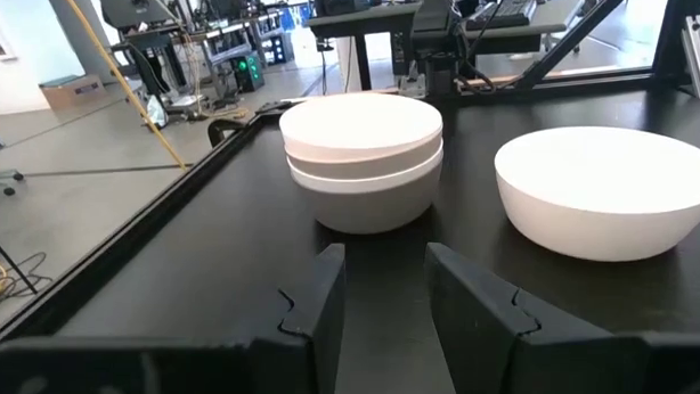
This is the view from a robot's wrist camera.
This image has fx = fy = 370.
Query: What's the depth of pixel column 291, row 317 in this frame?
(a) 0.011 m
(b) 0.036 m
(c) 0.020 m
(d) 0.064 m
Result: d
Query: I want to know how far pixel column 556, row 72 is from pixel column 436, row 257.
(a) 0.769 m
(b) 2.264 m
(c) 1.320 m
Result: a
Query: Which has more distance from the camera: pixel column 436, row 257 or pixel column 49, row 29?
(a) pixel column 436, row 257
(b) pixel column 49, row 29
Result: b
Query: Find the depth of pixel column 461, row 115.
(a) 0.622 m
(b) 0.299 m
Result: a
Query: Depth ordering question: pixel column 556, row 72 in front of pixel column 517, row 8 relative to the camera?
(a) Yes
(b) No
Result: a
Query: So how far away from us is pixel column 418, row 226 in this picture?
(a) 0.185 m
(b) 0.741 m
(c) 0.370 m
Result: c
Query: Please compute the straight-line distance between pixel column 418, row 226 and pixel column 461, row 115.
(a) 0.167 m
(b) 0.325 m
(c) 0.085 m
Result: b
Query: Estimate the real-world distance between pixel column 517, row 8 and pixel column 49, row 29.
(a) 3.642 m
(b) 6.549 m
(c) 11.779 m
(d) 21.186 m
Result: b
